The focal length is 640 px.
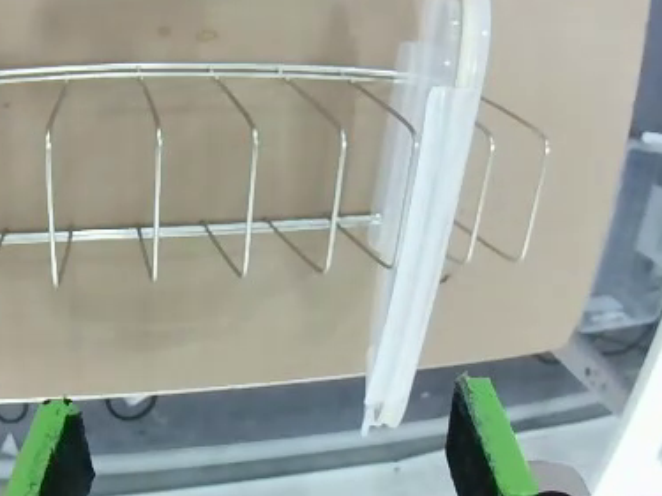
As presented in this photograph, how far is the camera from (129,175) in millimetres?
334

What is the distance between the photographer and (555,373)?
6.120 ft

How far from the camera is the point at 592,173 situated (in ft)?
1.464

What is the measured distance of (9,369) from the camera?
1.166 feet

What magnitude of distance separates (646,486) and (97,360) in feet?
2.208

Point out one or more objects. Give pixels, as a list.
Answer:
- clear lid (424, 191)
- wire rack (203, 172)

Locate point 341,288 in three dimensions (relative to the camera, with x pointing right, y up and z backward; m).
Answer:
(0.007, -0.026, -0.412)

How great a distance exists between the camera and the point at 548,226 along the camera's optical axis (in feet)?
1.483

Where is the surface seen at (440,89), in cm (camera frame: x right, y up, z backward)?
(3.5, 5.0, -19.8)

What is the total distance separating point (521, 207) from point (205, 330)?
23.0 centimetres

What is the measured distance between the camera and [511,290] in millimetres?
465

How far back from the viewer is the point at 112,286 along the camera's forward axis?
14.04 inches

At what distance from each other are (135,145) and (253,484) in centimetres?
141.6

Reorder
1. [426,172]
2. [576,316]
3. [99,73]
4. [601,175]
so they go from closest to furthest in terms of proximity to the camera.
[426,172] < [99,73] < [601,175] < [576,316]

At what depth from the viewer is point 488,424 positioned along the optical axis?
0.387 feet

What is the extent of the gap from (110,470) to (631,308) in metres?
1.529

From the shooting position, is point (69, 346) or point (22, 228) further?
point (69, 346)

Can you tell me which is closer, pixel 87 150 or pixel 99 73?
pixel 99 73
